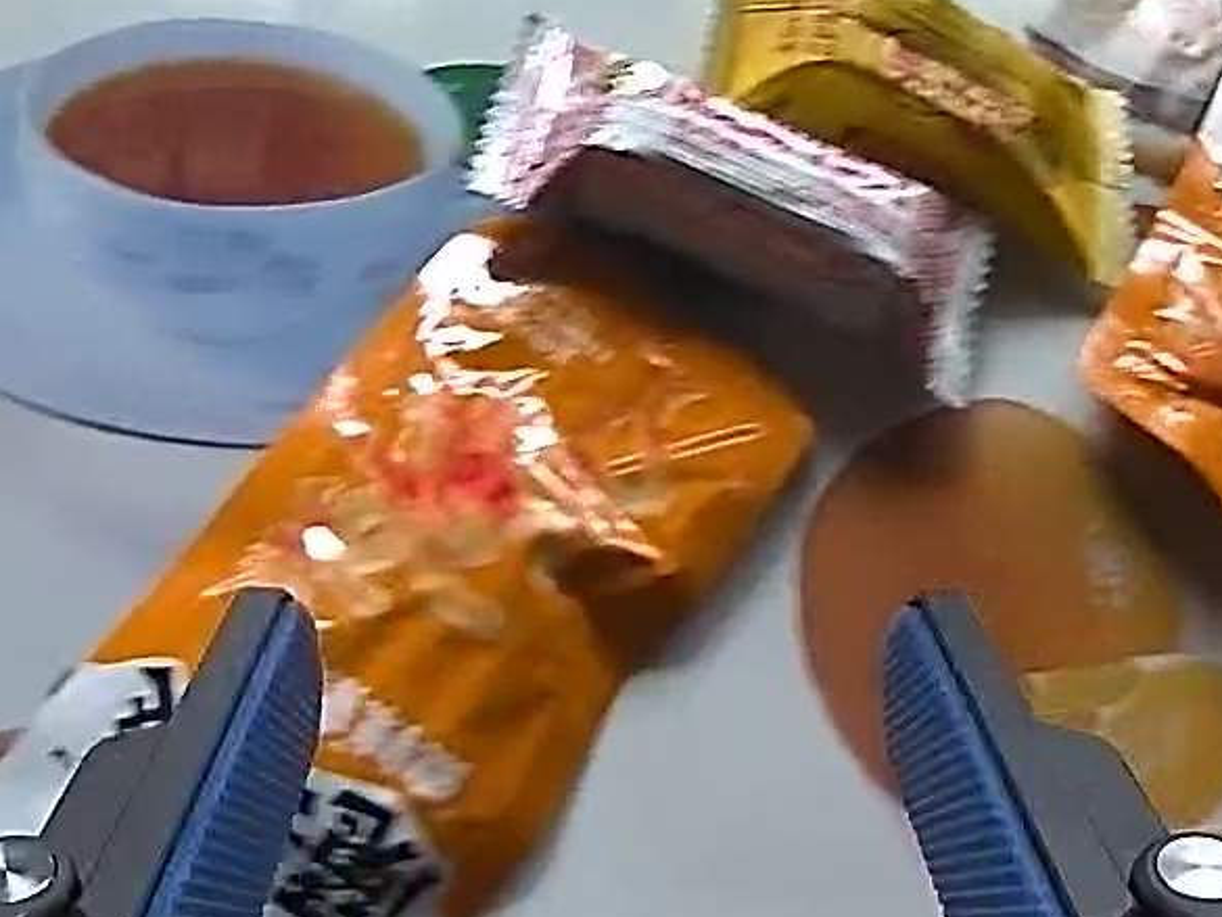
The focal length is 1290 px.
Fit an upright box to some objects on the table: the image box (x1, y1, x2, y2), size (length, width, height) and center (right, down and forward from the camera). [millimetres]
red snack packet: [470, 23, 992, 403]; [74, 26, 20]; [18, -33, 173] mm

